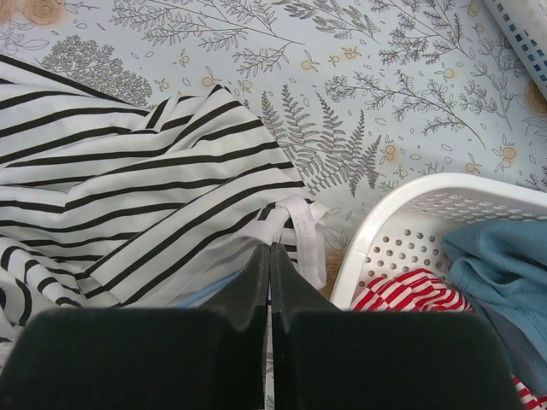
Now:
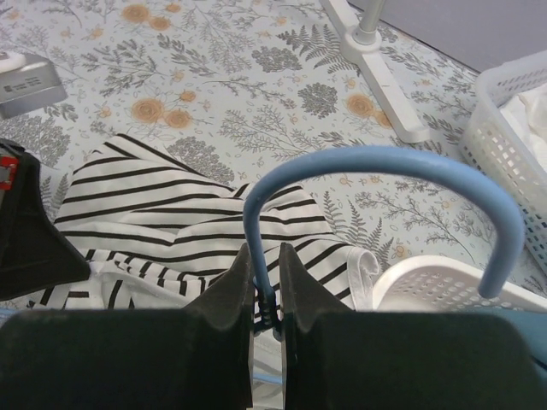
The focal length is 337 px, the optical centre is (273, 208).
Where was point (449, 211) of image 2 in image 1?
[455, 82]
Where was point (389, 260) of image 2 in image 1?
[376, 166]
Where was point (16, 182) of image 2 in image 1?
moved
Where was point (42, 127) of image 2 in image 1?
out of view
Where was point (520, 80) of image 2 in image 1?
out of view
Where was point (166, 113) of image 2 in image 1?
[20, 1]
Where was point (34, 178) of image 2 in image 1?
moved
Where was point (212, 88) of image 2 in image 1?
out of view
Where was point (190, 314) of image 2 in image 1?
on the gripper
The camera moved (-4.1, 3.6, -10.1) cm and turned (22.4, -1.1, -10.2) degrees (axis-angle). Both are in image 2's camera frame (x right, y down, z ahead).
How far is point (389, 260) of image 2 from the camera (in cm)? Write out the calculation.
Same point in image 1: (376, 166)
Lens distortion: small
Without the rotation = (376, 166) rotated by (-22.4, 1.1, 10.2) degrees = (381, 321)
Parallax in y = 321 − 260 = 61 px
Pixels from centre = 321 − 208 = 113 px
Depth = (focal length × move down − pixels from centre × move ahead) / parallax = (337 × 3.6 − 113 × (-10.1)) / 61 = (1213.2 − (-1141.3)) / 61 = 2354.5 / 61 = 38.6 cm
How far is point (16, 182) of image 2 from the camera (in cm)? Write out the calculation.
Same point in image 1: it moved, so can't triangulate
Estimated depth ≈ 19.7 cm
